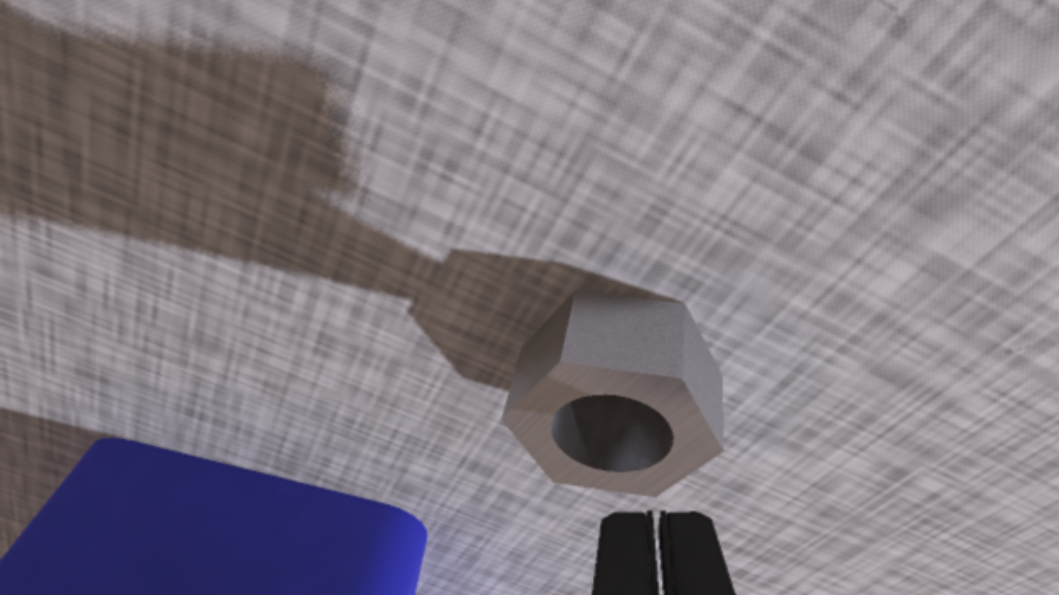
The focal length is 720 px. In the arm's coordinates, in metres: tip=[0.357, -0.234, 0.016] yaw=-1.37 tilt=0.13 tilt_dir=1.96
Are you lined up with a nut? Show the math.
Nut: pixel (624, 363)
Spot straight below the gripper: (666, 360)
Gap right in the image ≈ -0.007 m
Gap up in the image ≈ 0.016 m
Image right, in the arm's axes = (cos(yaw), sin(yaw)) = (cos(-1.37), sin(-1.37)) = (0.199, -0.980)
Image up, in the arm's axes = (-sin(yaw), cos(yaw)) = (0.980, 0.199)
Move = gap right × image right + gap up × image up = -0.007 × (0.199, -0.980) + 0.016 × (0.980, 0.199) = (0.014, 0.010) m
Goal = tip + move = (0.357, -0.234) + (0.014, 0.010) = (0.371, -0.224) m
Length of the move = √(0.014² + 0.010²) = 0.017 m
Lined up (within 0.02 m)? 0.017 < 0.02, so yes
